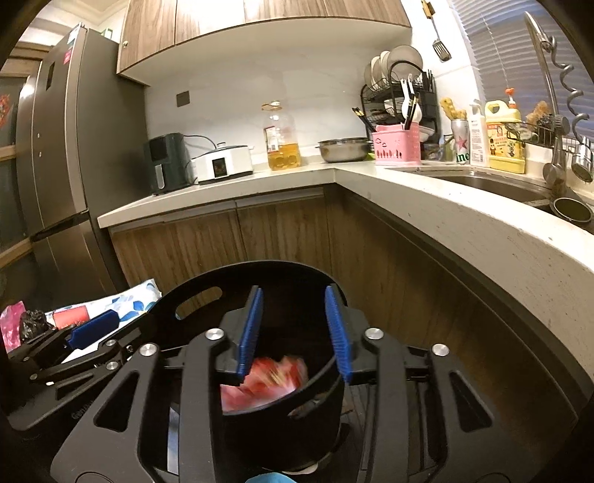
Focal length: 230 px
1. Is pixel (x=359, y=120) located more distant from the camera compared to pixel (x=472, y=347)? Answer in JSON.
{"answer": true}
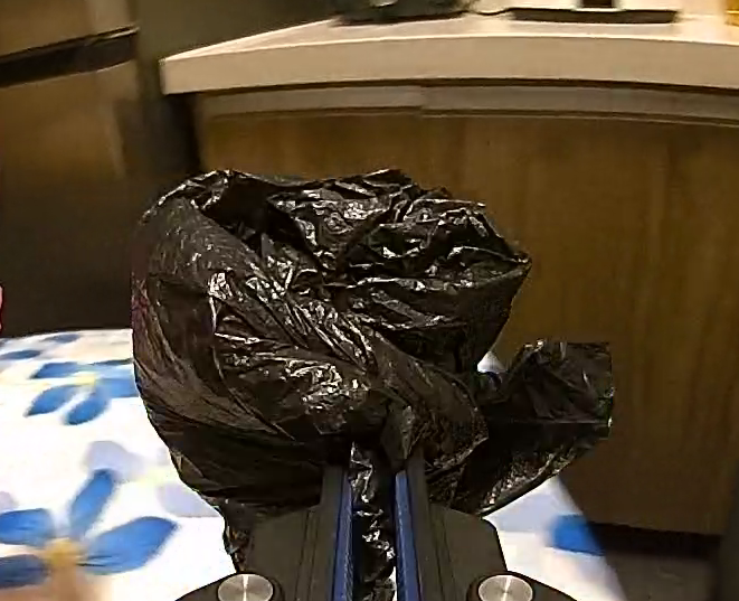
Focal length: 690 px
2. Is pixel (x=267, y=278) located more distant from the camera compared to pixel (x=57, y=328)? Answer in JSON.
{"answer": false}
